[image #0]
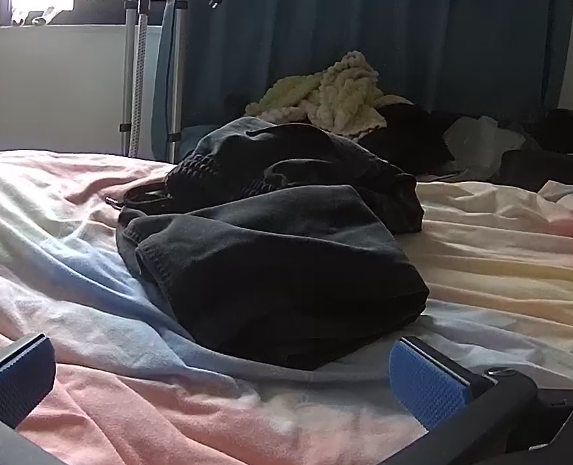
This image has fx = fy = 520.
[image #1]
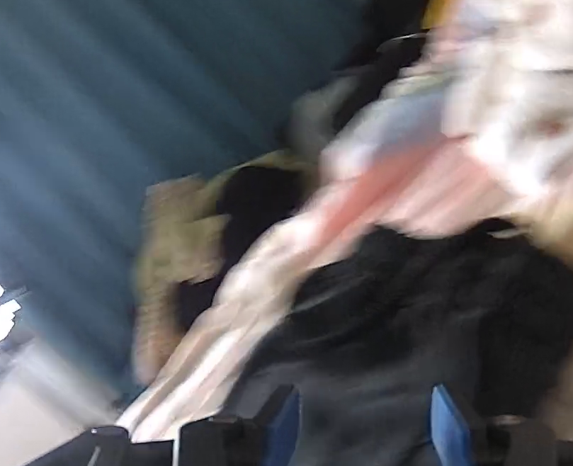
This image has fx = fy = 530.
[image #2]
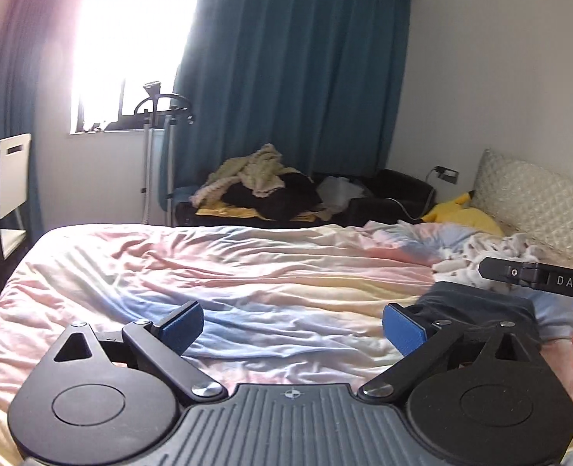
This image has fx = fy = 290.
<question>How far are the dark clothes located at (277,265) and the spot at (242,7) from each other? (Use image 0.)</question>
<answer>5.0 feet</answer>
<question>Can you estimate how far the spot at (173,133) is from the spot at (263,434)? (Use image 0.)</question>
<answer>4.3 feet</answer>
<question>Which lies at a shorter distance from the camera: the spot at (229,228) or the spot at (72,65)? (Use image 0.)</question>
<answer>the spot at (229,228)</answer>
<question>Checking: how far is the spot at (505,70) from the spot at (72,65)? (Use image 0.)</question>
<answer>5.6 feet</answer>
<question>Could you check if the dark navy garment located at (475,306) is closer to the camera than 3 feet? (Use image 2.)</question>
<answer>yes</answer>
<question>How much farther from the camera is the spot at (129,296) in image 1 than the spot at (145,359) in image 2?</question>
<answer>5.5 feet</answer>
